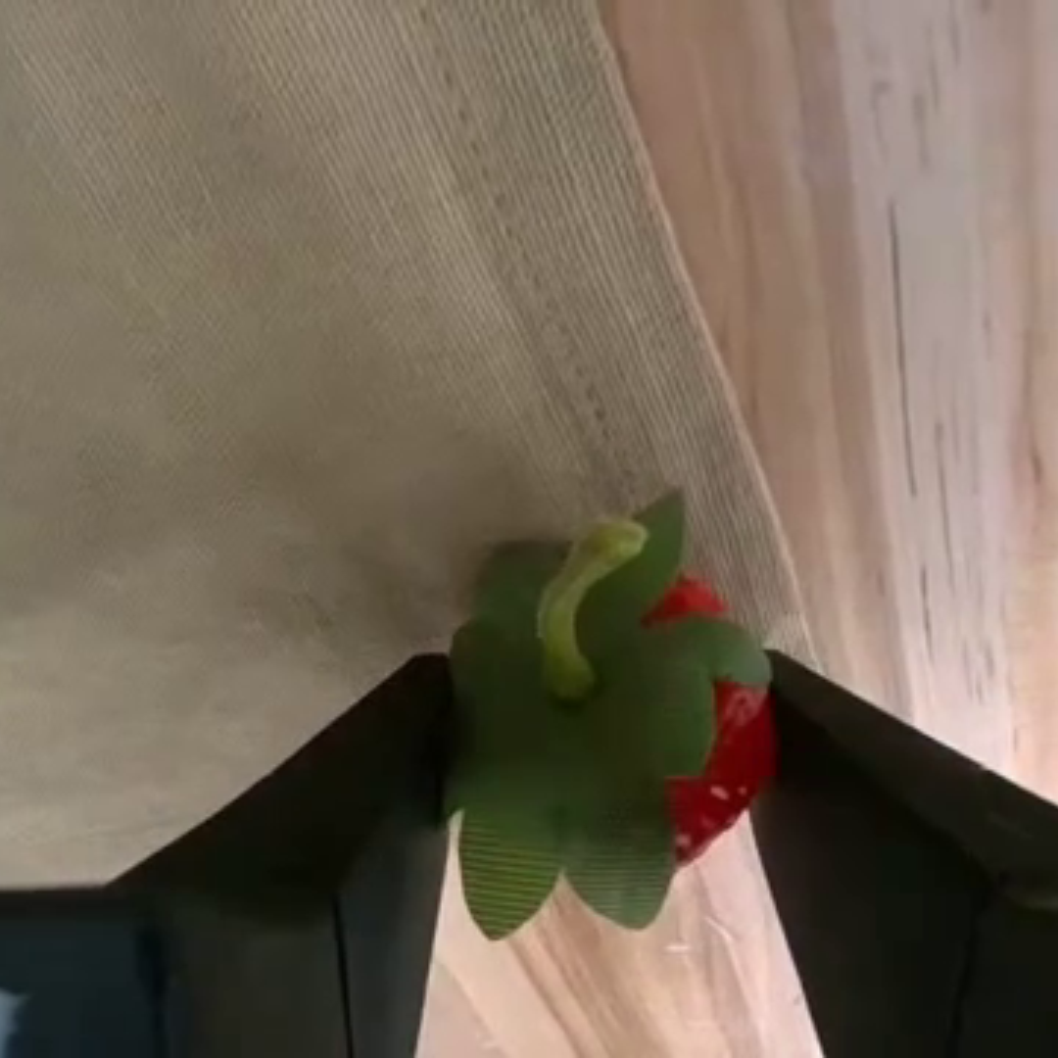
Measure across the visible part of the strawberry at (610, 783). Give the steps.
Actual size ≈ 3.8 cm
Endpoints: (589, 528), (622, 923)
Apparent size = √((622 − 589)² + (923 − 528)²) = 396 px
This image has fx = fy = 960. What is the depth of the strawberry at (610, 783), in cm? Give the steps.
Distance = focal length × actual size ÷ apparent size = 960 × 3.8 ÷ 396 = 9.2 cm
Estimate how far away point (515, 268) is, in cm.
9.0
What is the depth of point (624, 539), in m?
0.10
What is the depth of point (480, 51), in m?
0.08
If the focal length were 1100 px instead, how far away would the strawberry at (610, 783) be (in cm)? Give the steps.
Distance = focal length × actual size ÷ apparent size = 1100 × 3.8 ÷ 396 = 10.6 cm
